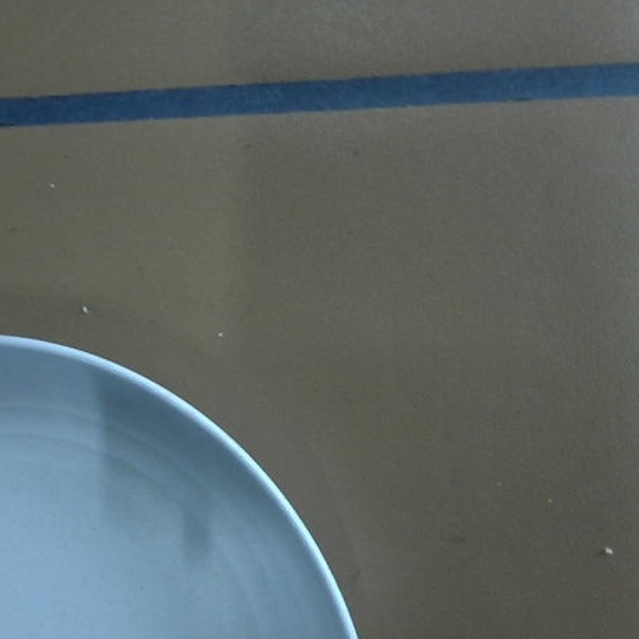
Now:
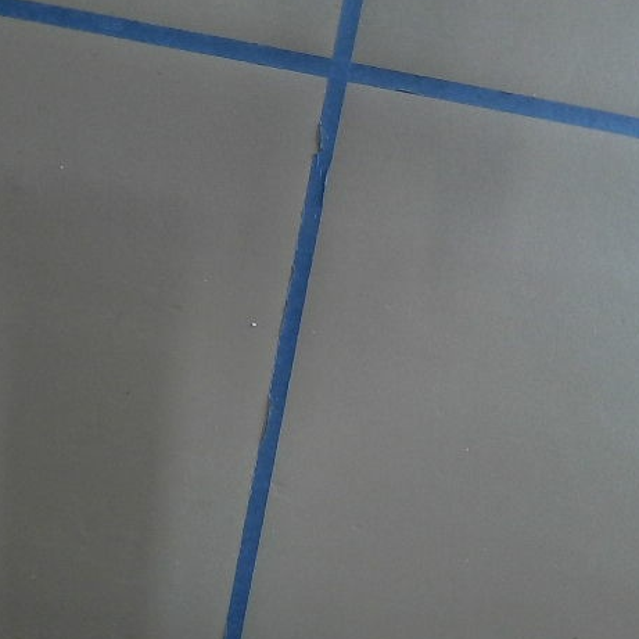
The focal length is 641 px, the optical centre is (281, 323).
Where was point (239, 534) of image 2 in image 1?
out of view
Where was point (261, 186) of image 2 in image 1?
[568, 299]
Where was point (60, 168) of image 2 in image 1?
[222, 336]
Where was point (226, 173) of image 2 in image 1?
[502, 290]
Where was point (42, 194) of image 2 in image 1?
[200, 385]
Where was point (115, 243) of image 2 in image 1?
[333, 444]
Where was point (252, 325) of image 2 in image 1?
[606, 549]
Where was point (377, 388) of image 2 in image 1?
out of view
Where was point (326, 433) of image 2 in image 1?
out of view
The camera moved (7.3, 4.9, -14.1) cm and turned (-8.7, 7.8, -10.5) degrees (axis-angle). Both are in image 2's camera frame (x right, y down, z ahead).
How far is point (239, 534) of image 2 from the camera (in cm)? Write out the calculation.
In image 1: out of view, so can't triangulate
Depth ~ 35.8 cm
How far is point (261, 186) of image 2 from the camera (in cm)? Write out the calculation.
In image 1: (568, 299)
Lens distortion: small
Corrected for the turn = (568, 299) rotated by (8.7, -7.8, 10.5) degrees = (480, 248)
Disparity in x = 480 - 261 = 219 px
Pixels from centre = 480 - 281 = 199 px
Depth = (focal length * move right - pixels from centre * move ahead) / disparity = (641 * 7.3 - 199 * (-14.1)) / 219 = (4679.3 - (-2805.9)) / 219 = 7485.2 / 219 = 34.2 cm
